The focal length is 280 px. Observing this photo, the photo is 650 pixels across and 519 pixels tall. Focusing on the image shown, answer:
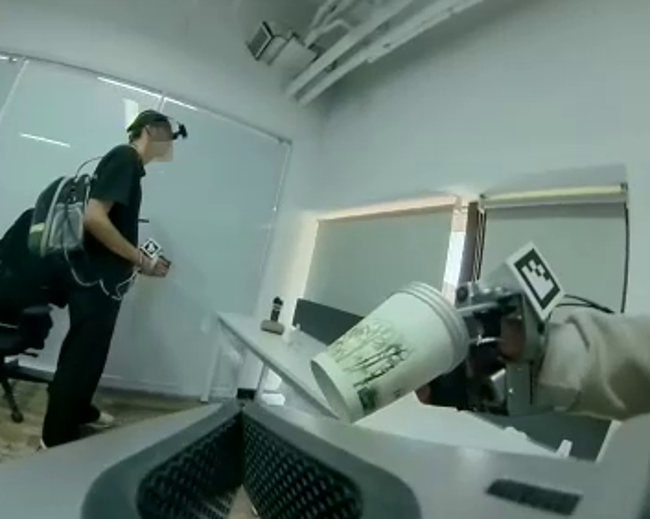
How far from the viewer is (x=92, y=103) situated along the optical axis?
133.6cm

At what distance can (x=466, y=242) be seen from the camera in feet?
4.92

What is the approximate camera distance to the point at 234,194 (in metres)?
2.07

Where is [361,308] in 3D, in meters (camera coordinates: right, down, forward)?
(0.252, 0.325, 1.898)

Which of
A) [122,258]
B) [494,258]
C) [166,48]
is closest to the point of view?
[122,258]

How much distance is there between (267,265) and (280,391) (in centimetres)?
111.1

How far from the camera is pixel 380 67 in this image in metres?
2.09

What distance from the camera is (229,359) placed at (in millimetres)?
2057

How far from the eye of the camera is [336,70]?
197.6 cm

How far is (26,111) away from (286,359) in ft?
7.52

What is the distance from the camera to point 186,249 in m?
1.84

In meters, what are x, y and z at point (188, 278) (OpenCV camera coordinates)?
(-0.988, 0.137, 1.854)

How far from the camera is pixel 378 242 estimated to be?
6.368ft

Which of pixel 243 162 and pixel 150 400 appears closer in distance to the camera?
pixel 150 400

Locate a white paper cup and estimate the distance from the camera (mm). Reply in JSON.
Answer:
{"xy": [394, 350], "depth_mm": 164}

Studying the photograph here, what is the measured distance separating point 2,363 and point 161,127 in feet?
5.24

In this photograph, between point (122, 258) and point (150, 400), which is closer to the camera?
point (122, 258)

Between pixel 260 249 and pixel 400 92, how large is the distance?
1572 mm
